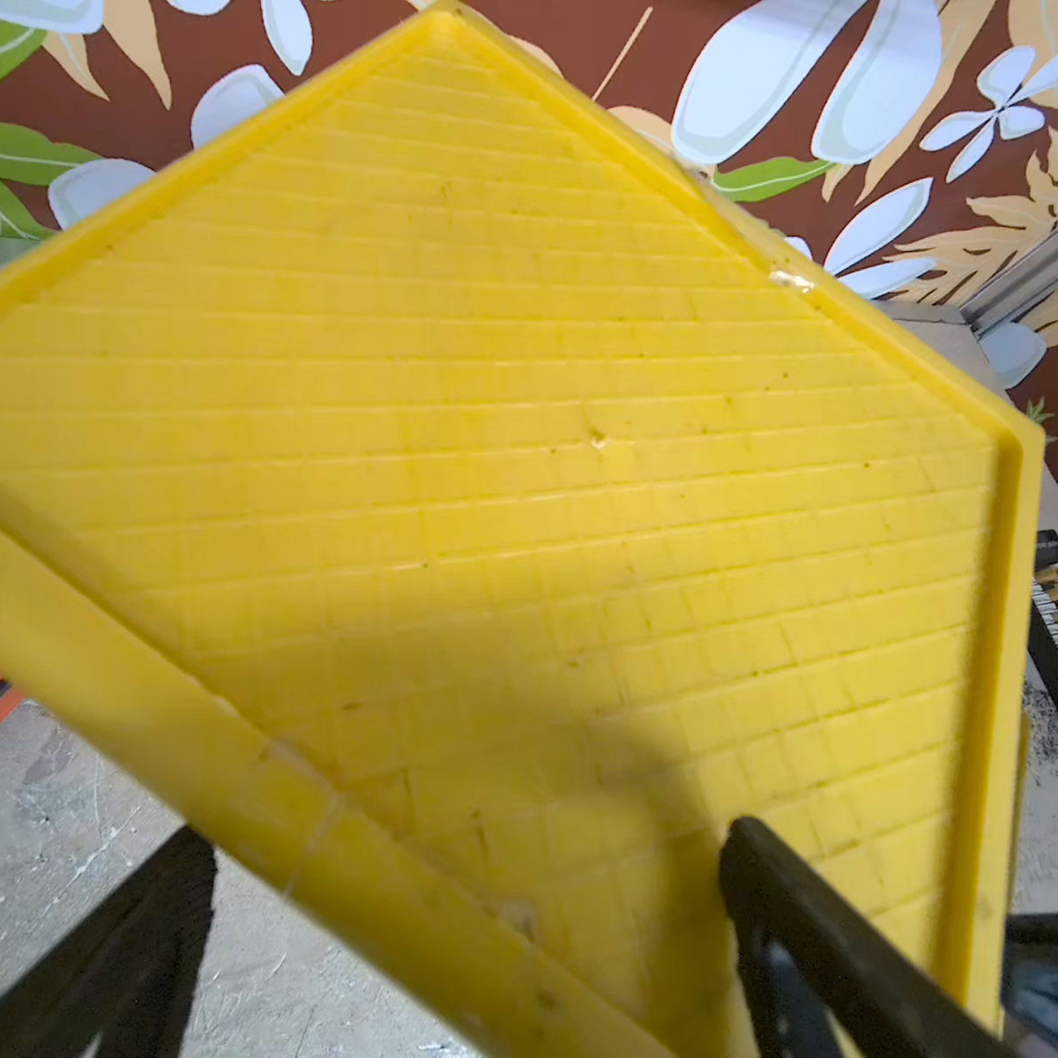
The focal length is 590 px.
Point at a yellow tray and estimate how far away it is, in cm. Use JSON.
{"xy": [459, 412], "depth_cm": 11.8}
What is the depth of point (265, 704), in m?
0.086
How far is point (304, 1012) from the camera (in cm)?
25.0
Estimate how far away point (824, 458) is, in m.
0.141
